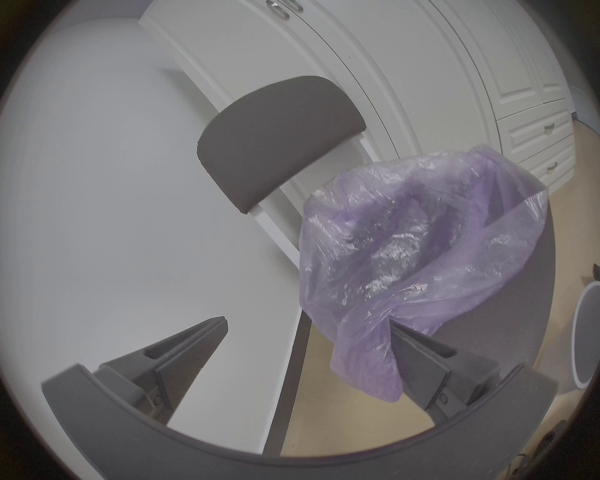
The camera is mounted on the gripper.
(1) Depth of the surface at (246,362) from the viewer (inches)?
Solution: 17.0 inches.
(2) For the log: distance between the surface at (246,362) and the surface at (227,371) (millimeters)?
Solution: 72 millimeters.
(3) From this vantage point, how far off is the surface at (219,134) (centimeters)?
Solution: 24.5 centimeters.
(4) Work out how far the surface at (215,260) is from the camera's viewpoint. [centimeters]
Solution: 50.1 centimeters.
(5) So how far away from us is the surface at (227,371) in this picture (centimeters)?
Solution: 37.3 centimeters.
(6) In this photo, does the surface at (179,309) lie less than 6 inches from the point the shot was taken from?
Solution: No.
